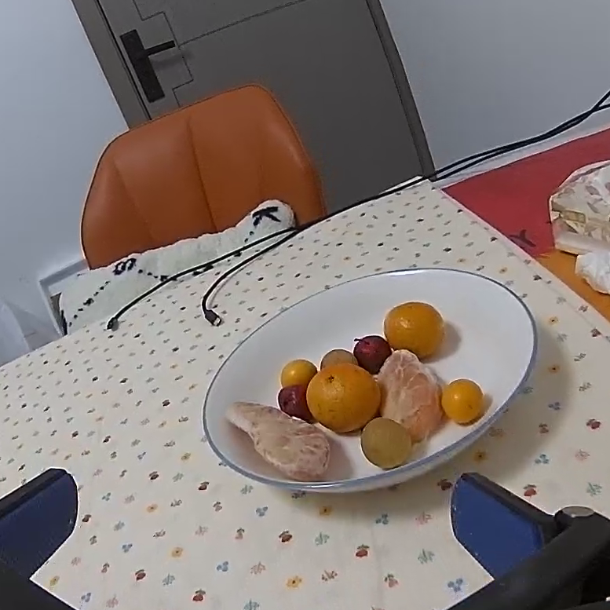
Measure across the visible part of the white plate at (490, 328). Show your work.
True size ≈ 20.1 cm
Opposite edges: (210, 445), (533, 320)
Size in the image = sqrt((533 - 210)^2 + (445 - 320)^2) = 346 px
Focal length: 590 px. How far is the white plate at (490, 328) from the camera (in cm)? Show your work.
Depth = focal length * true size / size in the image = 590 * 20.1 / 346 = 34.3 cm
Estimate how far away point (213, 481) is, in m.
0.36
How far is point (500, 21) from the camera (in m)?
1.06
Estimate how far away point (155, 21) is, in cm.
157.4
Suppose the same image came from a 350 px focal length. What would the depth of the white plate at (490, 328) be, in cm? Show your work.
Depth = focal length * true size / size in the image = 350 * 20.1 / 346 = 20.3 cm
